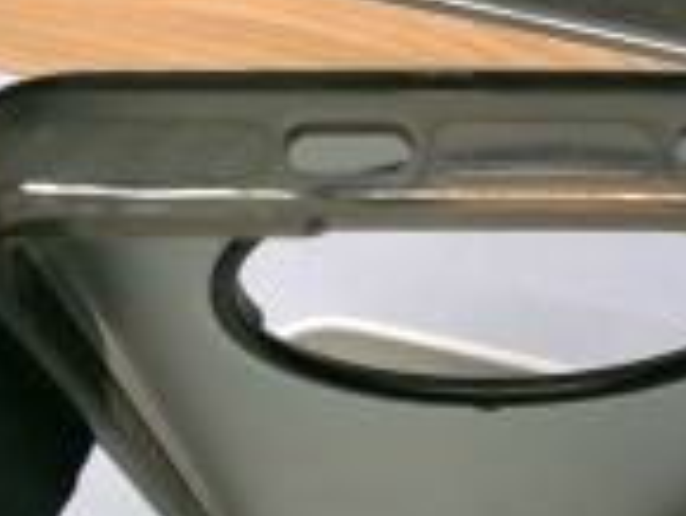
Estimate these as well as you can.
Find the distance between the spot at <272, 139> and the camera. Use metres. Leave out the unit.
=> 0.060
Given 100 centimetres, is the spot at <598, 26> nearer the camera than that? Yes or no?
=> no
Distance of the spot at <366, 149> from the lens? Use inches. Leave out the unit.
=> 2.3
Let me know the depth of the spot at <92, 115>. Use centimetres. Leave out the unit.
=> 6.1
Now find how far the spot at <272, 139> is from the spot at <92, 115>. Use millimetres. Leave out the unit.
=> 11
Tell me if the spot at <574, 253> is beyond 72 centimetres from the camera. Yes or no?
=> no
